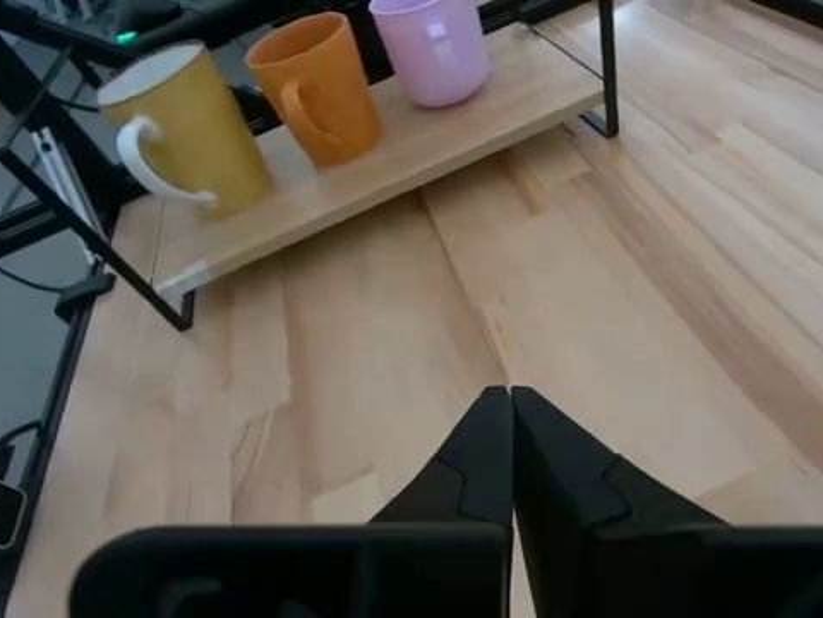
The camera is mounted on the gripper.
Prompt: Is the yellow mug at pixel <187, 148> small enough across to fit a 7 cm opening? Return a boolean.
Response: False

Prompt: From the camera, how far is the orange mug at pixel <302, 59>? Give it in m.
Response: About 0.410 m.

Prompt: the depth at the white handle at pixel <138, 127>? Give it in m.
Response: Depth: 0.397 m.

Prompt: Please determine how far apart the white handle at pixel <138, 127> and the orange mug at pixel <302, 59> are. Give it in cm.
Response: I'd say 12.7 cm.

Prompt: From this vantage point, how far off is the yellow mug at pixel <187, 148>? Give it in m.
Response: The depth is 0.428 m.

